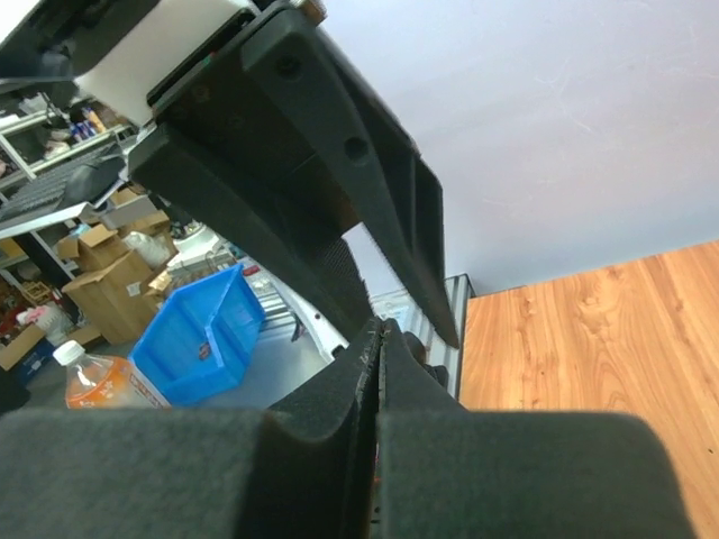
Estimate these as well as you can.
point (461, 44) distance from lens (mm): 591
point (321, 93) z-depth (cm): 15
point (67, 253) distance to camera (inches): 149
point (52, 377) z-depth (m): 3.38
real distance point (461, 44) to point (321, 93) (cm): 51
